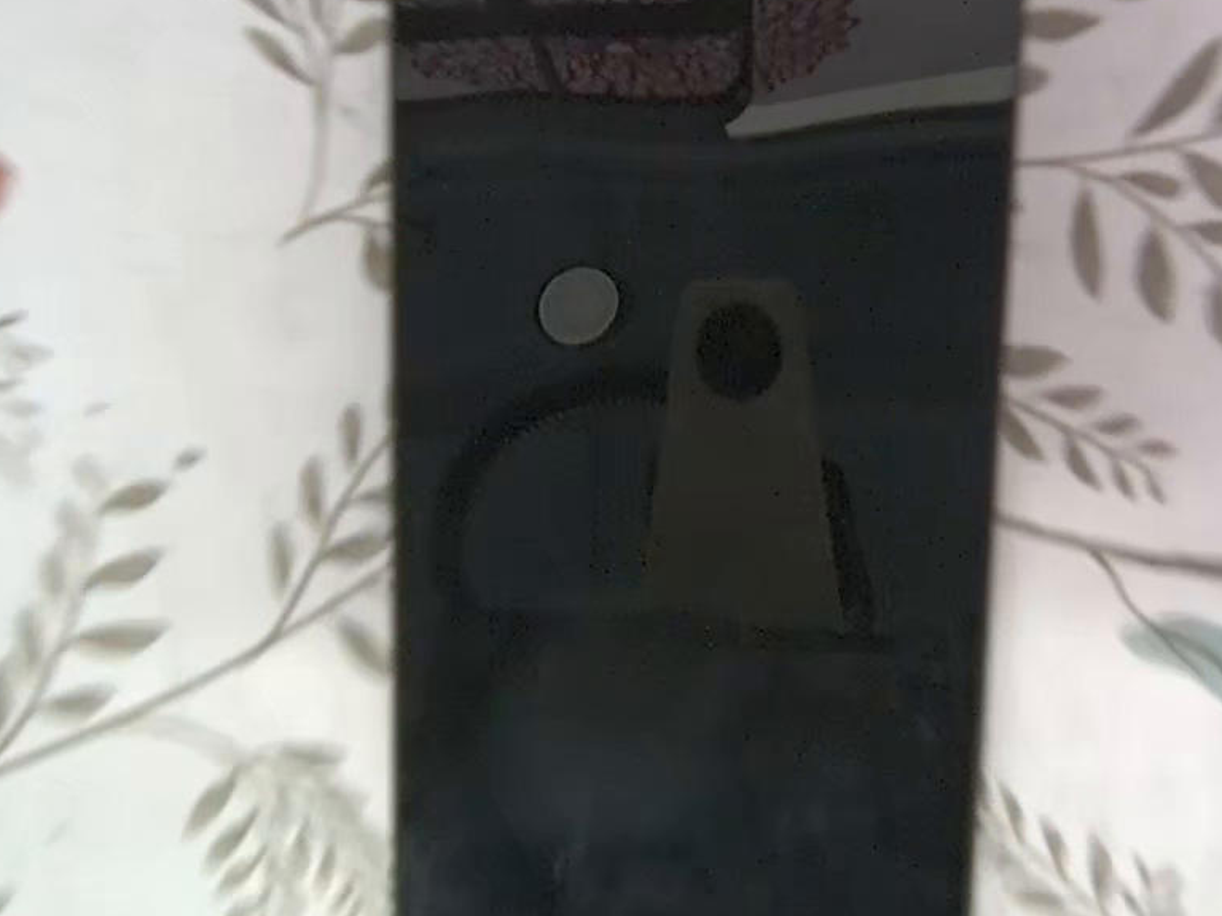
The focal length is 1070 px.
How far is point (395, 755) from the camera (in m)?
0.132
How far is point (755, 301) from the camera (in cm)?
12.6
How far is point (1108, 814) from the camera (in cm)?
14.0
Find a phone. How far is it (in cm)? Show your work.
Pixel: (703, 427)
Endpoints: (394, 418), (992, 430)
Size in pixels = sqrt((992 - 394)^2 + (430 - 418)^2) = 598 px
Real size: about 7.1 cm
Distance from the camera = focal length * real size / size in pixels = 1070 * 7.1 / 598 = 12.7 cm
